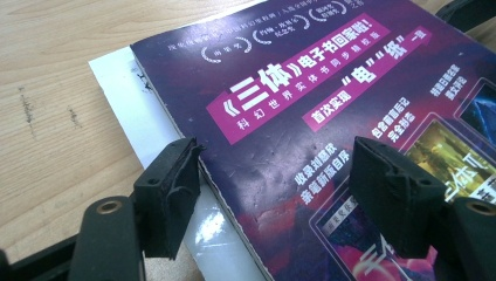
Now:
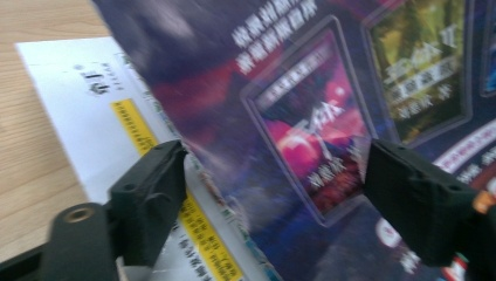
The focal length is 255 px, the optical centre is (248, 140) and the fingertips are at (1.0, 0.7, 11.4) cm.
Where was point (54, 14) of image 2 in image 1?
[109, 18]
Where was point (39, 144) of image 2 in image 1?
[108, 136]
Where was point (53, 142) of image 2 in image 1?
[118, 133]
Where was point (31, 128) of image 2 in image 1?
[101, 122]
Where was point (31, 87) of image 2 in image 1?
[96, 87]
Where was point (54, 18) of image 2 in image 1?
[109, 22]
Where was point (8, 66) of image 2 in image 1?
[79, 70]
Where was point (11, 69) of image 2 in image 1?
[81, 73]
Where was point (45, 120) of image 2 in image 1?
[110, 114]
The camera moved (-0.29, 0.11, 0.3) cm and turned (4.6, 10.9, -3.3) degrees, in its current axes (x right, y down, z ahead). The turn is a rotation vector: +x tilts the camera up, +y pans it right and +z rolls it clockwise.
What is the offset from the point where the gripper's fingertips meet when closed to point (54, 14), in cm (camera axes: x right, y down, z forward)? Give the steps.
Same point in image 1: (109, 18)
Lens distortion: small
Without the rotation = (109, 18) rotated by (-4.6, -10.9, 3.3) degrees = (53, 19)
Disparity in y = 19 − 14 = 5 px, too small to triangulate
Estimated depth ≈ 17.3 cm
Right of the camera ≈ -13.3 cm
Down from the camera ≈ -8.7 cm
Offset = (right, down, depth) − fingertips = (-13.3, -8.7, 17.3) − (1.0, 0.7, 11.4) = (-14.3, -9.4, 5.9) cm
Between the fingers? no
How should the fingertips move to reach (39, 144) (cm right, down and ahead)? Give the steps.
Same point in image 1: (108, 136)
Lens distortion: small
Without the rotation = (108, 136) rotated by (-4.6, -10.9, 3.3) degrees = (36, 147)
Disparity in x = 36 − 39 = -3 px, too small to triangulate
Estimated depth ≈ 12.1 cm
Right of the camera ≈ -10.1 cm
Down from the camera ≈ 0.2 cm
Offset = (right, down, depth) − fingertips = (-10.1, 0.2, 12.1) − (1.0, 0.7, 11.4) = (-11.1, -0.5, 0.7) cm
Between the fingers? no
